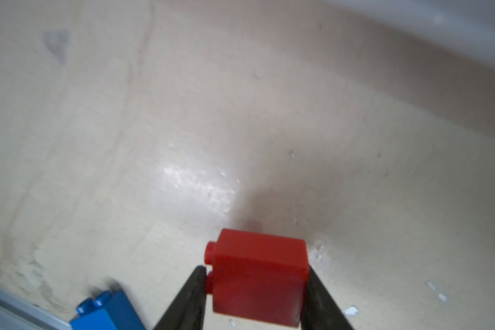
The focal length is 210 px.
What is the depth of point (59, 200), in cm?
13.5
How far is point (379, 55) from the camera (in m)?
0.100
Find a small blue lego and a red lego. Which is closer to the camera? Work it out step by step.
Small blue lego: at (108, 325), depth ≈ 12.9 cm
Red lego: at (257, 279), depth ≈ 8.5 cm
Depths: 8.5 < 12.9
Closer: red lego
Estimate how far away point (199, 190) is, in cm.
12.3
